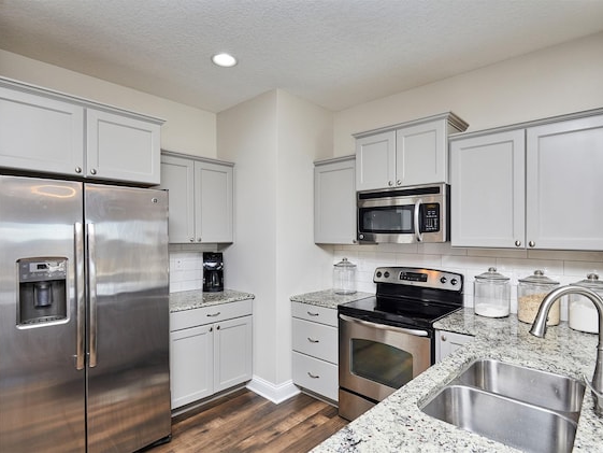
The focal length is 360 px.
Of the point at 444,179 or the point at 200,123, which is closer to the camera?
the point at 444,179

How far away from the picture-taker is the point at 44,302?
2003 mm

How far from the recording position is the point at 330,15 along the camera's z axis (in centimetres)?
206

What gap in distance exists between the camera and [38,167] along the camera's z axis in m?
2.07

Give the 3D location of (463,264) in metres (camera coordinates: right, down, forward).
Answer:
(1.26, 0.29, 2.74)

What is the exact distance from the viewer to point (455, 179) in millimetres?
2462

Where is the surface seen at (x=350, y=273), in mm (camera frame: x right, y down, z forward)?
(472, 451, 3382)

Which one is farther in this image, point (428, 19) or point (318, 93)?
point (318, 93)

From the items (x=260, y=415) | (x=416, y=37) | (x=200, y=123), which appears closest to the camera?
(x=416, y=37)

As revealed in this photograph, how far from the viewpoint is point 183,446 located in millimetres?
2390

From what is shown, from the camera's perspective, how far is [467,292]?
8.88 ft

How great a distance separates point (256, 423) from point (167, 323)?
1.03 meters

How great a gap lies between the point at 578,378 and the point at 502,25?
1.96 meters

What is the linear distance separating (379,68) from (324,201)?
3.94ft

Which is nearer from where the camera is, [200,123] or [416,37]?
[416,37]

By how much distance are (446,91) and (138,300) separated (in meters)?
2.78

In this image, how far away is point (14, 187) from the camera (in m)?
1.87

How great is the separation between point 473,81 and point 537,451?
8.15ft

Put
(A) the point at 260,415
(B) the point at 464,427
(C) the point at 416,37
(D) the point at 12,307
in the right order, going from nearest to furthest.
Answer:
(B) the point at 464,427, (D) the point at 12,307, (C) the point at 416,37, (A) the point at 260,415

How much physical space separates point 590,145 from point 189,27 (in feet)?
7.98

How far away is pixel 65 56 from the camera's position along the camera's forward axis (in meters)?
2.53

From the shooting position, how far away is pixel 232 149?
3.51 meters

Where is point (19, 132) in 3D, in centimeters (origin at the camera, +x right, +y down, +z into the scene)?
(-158, -52, 201)
